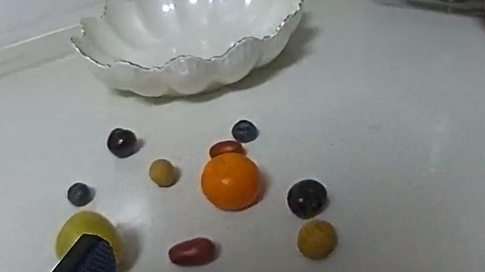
The width of the orange at (x=231, y=182) is 4.5 cm.
Comparing how far the orange at (x=231, y=182) and the white scalloped bowl are from the camera, the nearer is the orange.
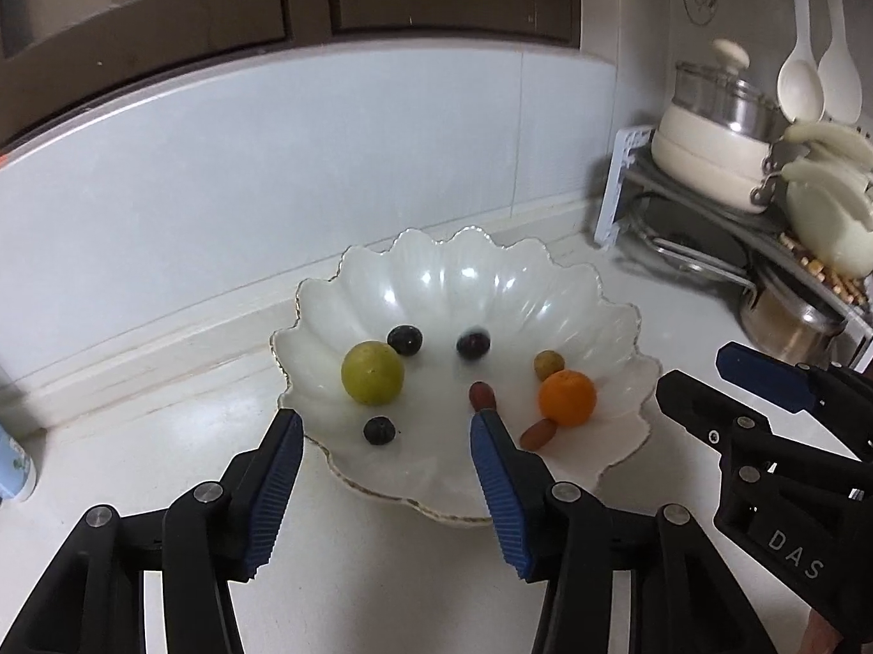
The width of the small yellow fruit at (x=371, y=369) is 4.7 cm.
Comparing how far the rack at (x=658, y=182) and the small yellow fruit at (x=371, y=369) are from the camera, the nearer is the small yellow fruit.
